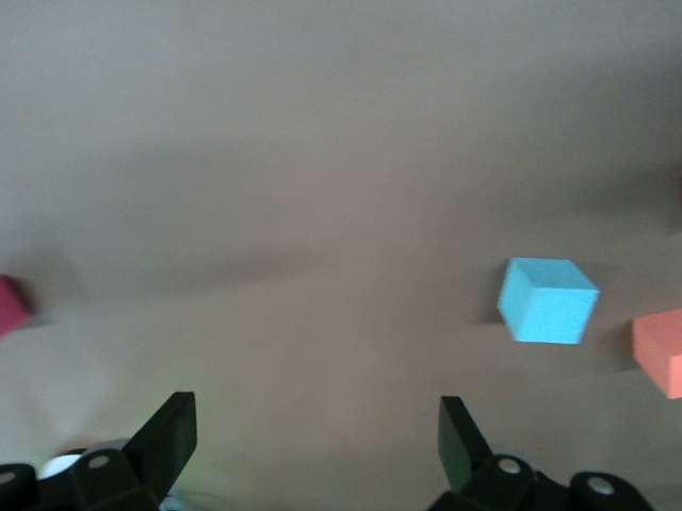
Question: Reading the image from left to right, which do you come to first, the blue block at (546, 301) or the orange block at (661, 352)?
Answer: the blue block

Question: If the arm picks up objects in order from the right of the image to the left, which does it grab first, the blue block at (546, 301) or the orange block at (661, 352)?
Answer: the orange block

